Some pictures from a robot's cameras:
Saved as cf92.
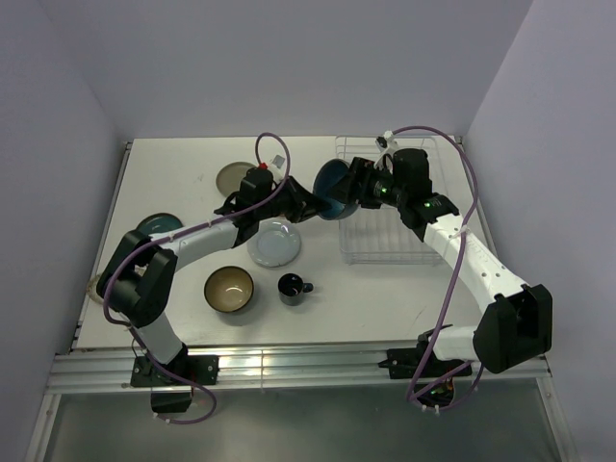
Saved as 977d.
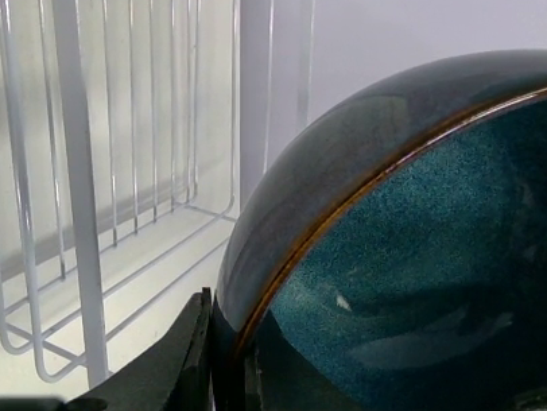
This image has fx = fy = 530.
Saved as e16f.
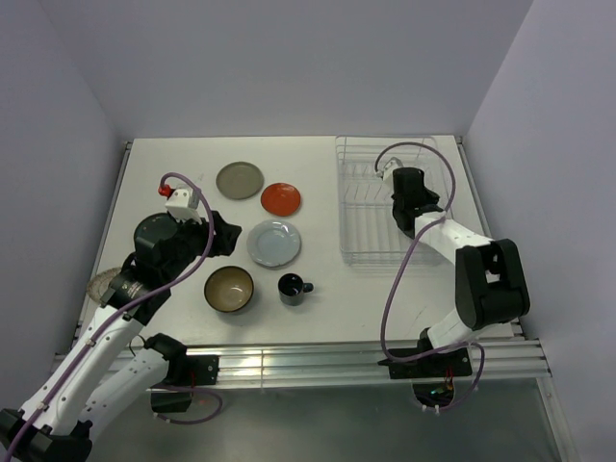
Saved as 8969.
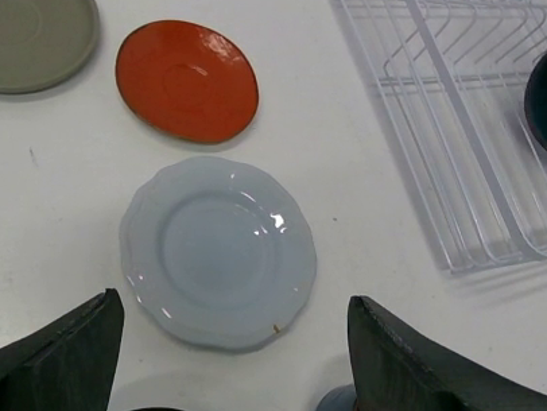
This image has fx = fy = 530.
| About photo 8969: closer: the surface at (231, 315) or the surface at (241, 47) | surface at (231, 315) |
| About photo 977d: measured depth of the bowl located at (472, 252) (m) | 0.177 |
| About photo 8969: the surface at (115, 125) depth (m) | 0.419 |
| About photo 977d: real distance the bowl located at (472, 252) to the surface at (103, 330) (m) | 0.143 |
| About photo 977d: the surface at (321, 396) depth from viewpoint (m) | 0.078 |
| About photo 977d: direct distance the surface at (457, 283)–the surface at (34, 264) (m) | 0.254 |
